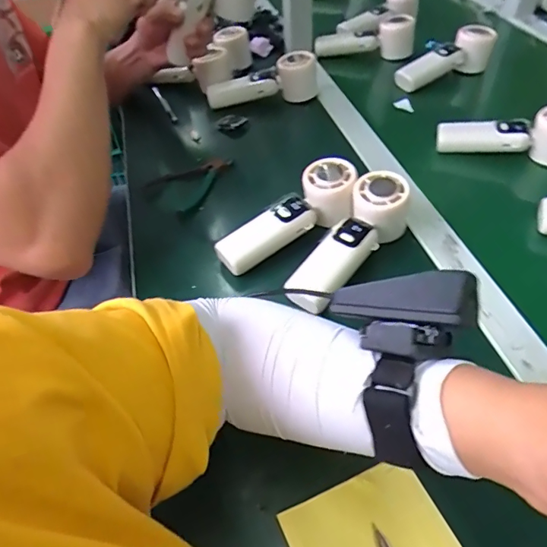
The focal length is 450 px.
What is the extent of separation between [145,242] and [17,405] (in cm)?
36.2

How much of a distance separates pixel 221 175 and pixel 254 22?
428 millimetres

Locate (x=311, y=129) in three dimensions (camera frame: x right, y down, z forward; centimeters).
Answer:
(5.5, -21.2, 66.8)

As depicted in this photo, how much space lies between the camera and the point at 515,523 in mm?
490

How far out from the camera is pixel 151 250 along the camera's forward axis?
519 mm

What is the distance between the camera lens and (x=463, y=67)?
69.9cm

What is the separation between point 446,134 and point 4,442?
0.562 meters

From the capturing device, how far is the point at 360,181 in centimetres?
45.8

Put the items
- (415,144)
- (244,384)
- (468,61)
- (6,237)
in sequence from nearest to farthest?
(244,384)
(6,237)
(468,61)
(415,144)

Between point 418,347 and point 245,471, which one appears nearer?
point 418,347

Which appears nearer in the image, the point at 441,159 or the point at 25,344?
the point at 25,344

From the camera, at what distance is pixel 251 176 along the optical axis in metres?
0.608

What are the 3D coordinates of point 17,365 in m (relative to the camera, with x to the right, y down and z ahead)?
(-0.098, 0.035, 0.175)

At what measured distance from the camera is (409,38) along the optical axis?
0.741m

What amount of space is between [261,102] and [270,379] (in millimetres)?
512

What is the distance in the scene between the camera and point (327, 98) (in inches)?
26.62

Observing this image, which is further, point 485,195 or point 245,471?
point 485,195

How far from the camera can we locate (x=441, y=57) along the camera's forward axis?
0.681 metres

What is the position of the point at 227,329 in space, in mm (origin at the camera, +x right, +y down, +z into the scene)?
(-28, 34, 279)

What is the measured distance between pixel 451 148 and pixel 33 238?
0.484 metres

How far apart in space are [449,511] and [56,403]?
484 mm

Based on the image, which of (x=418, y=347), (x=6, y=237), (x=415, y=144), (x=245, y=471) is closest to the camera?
(x=418, y=347)

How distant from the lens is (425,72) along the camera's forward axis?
68.1cm
